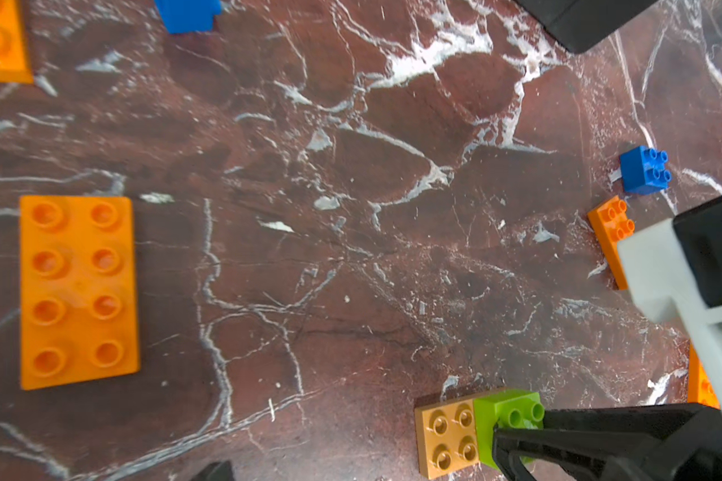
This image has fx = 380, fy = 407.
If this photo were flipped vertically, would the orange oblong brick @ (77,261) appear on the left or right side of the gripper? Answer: left
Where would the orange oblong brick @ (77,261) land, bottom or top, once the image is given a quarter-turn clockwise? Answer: top
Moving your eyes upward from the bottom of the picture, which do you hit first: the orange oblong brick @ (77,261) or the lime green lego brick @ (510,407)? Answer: the lime green lego brick
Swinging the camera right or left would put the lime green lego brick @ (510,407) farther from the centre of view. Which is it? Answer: left
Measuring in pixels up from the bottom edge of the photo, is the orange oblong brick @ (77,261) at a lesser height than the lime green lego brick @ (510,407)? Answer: no
